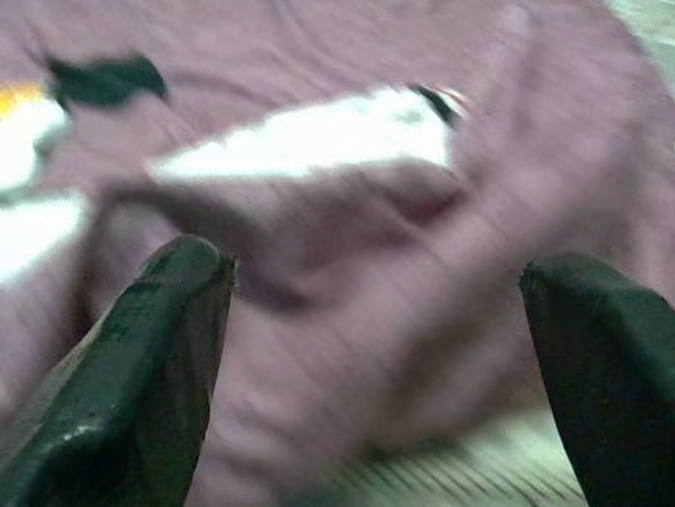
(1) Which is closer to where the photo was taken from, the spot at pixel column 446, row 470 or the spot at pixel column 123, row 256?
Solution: spot at pixel column 123, row 256
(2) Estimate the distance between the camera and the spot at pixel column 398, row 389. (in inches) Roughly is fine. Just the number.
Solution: 7
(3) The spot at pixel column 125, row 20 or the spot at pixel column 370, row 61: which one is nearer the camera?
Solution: spot at pixel column 370, row 61
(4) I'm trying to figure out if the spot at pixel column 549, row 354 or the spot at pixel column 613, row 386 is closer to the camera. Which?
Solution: spot at pixel column 613, row 386
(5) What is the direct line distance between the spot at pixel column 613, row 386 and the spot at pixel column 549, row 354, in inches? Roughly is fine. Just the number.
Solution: 1
